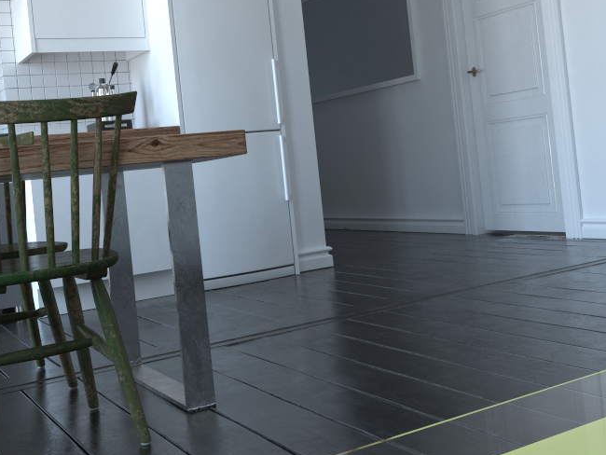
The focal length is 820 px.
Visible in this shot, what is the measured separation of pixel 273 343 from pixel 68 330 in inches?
44.7

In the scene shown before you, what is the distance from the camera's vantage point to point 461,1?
5.62 metres

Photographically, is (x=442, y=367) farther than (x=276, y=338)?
No

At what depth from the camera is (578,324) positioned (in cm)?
273

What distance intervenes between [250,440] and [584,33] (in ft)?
12.0

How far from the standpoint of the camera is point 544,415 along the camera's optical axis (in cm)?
721

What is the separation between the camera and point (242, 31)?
174 inches

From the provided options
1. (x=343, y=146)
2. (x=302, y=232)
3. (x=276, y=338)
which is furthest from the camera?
(x=343, y=146)

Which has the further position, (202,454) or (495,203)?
(495,203)

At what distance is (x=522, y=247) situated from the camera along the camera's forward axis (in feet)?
15.7

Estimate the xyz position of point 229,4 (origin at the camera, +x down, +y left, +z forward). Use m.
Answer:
(-1.21, 0.40, 4.37)

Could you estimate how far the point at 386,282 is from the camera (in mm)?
4006

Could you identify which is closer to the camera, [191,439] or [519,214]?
[191,439]

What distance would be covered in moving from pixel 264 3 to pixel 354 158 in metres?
2.62

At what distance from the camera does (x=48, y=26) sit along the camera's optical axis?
4.23 m

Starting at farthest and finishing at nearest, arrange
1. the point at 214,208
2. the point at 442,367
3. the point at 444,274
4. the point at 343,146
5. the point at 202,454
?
the point at 343,146, the point at 214,208, the point at 444,274, the point at 442,367, the point at 202,454

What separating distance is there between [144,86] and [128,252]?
2.18 m

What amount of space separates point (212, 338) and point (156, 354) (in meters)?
0.25

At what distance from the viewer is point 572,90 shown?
4.84 meters

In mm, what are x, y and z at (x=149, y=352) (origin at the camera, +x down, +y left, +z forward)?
(439, 541, 2948)

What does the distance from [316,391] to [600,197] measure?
10.2 feet

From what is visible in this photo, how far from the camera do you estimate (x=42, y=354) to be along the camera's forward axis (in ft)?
6.68

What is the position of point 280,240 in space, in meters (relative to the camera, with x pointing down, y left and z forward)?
(0.07, 0.13, 4.57)
